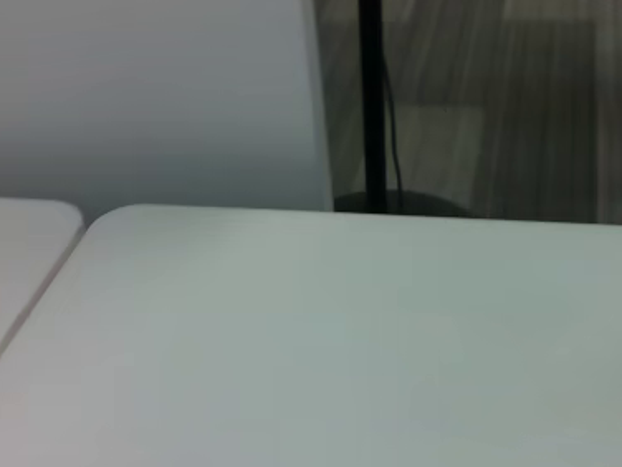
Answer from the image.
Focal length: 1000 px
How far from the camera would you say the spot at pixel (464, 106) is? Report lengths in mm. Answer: 2139
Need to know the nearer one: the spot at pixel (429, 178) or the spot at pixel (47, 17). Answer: spot at pixel (47, 17)
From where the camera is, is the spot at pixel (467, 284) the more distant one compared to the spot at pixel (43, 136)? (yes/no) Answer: no
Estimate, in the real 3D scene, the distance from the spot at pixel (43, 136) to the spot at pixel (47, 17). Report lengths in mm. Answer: 92
